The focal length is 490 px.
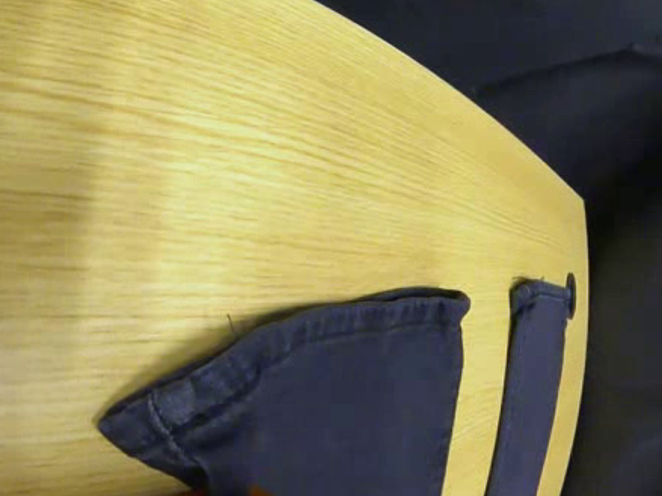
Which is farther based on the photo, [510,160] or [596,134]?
[596,134]

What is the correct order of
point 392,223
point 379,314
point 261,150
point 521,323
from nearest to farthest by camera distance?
point 261,150
point 379,314
point 392,223
point 521,323

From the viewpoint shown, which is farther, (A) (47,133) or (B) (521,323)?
(B) (521,323)

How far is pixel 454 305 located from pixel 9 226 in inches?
8.43

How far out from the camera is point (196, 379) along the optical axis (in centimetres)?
13.5

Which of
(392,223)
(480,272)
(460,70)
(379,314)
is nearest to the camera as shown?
(379,314)

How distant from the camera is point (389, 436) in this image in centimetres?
20.8

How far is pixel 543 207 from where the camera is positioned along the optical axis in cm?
45.1

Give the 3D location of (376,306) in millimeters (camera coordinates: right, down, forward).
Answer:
(20, 28, 205)

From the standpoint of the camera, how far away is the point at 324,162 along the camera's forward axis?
0.197 metres

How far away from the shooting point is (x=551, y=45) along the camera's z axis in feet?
2.141

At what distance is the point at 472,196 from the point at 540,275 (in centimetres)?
16.8

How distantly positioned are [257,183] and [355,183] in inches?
2.23

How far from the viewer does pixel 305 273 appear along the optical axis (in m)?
0.183

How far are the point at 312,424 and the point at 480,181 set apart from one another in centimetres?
22.6

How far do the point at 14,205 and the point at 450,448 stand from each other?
0.287m

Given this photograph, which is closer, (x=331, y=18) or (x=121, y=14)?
(x=121, y=14)

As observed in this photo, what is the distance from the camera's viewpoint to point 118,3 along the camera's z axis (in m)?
0.129

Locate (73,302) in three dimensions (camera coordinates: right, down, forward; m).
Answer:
(-0.068, 0.015, 0.114)

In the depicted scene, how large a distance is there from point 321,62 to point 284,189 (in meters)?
0.076

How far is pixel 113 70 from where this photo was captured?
12.7 cm

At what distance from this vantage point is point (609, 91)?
63.4 cm

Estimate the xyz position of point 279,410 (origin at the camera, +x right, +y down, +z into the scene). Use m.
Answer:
(-0.017, 0.065, 0.159)
